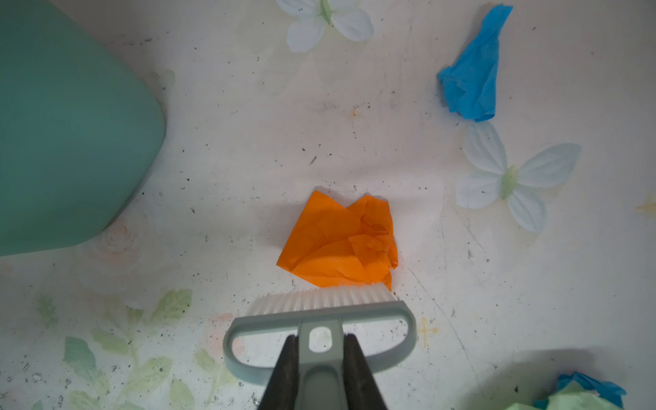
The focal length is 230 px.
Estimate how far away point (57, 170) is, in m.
0.164
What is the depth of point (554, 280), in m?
0.213
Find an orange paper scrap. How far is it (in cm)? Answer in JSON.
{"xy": [340, 246], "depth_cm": 21.4}
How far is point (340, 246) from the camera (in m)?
0.214
